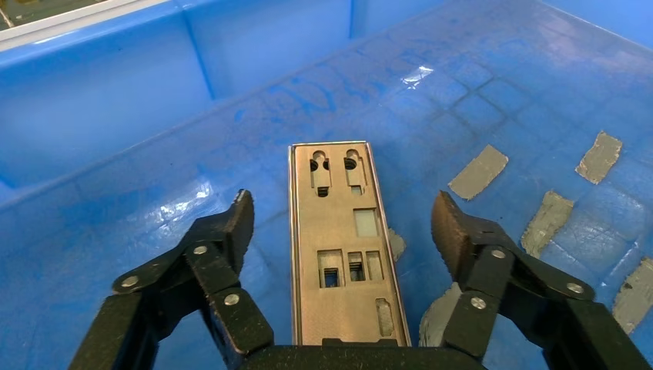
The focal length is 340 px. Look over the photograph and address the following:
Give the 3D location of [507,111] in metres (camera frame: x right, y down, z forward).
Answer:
(0.134, -0.058, 0.246)

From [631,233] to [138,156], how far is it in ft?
1.018

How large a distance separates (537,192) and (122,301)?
222mm

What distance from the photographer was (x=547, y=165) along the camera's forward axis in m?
0.219

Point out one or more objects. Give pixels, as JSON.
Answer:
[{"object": "plate", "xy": [343, 247]}]

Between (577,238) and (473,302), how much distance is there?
5.65 inches

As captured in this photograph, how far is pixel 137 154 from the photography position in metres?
0.229

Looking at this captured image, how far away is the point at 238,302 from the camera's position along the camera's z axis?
3.50 inches

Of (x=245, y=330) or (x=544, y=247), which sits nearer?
(x=245, y=330)

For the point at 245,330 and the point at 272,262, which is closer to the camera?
the point at 245,330

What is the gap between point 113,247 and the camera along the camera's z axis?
19.1 cm

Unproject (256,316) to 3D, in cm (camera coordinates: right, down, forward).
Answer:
(-1.8, 3.2, 8.5)

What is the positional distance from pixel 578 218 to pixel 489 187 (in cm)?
5.2

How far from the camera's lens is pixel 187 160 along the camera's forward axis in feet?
0.738

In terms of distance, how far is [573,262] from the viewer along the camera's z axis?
182mm

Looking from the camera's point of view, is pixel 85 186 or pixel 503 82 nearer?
pixel 85 186

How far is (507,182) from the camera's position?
212mm

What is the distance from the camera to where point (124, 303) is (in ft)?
0.295
